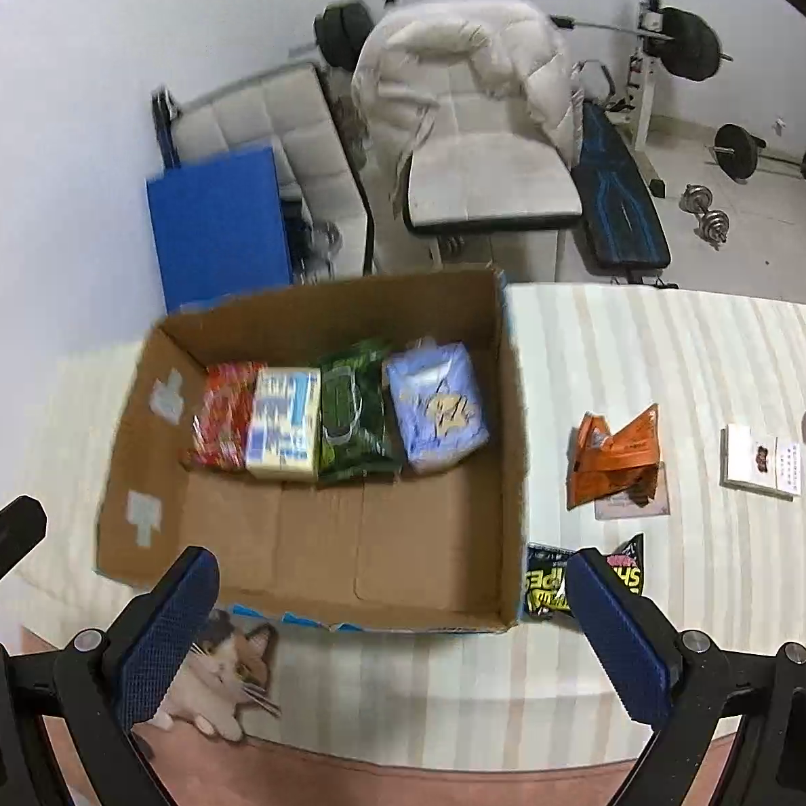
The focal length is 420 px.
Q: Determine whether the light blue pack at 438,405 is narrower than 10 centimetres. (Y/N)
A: Y
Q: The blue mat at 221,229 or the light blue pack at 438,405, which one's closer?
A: The light blue pack is closest.
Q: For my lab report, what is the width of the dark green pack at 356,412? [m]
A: Something like 0.061 metres.
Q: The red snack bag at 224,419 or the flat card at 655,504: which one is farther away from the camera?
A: The red snack bag is the farther one.
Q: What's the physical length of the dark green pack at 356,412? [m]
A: 0.114 metres, roughly.
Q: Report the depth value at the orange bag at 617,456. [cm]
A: 29.6 centimetres from the camera.
